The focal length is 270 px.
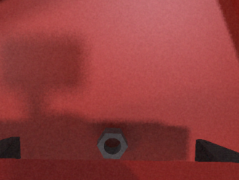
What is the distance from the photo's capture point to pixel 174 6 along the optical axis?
0.18 m

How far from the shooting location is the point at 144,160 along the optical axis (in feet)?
0.69

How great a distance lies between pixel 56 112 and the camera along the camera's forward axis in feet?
0.66

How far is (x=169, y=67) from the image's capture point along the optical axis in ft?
0.64

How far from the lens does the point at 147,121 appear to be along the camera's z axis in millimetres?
204

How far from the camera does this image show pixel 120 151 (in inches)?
7.81

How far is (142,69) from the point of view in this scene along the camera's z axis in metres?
0.19

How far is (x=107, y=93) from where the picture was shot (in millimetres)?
198

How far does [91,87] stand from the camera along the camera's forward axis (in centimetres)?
19.6
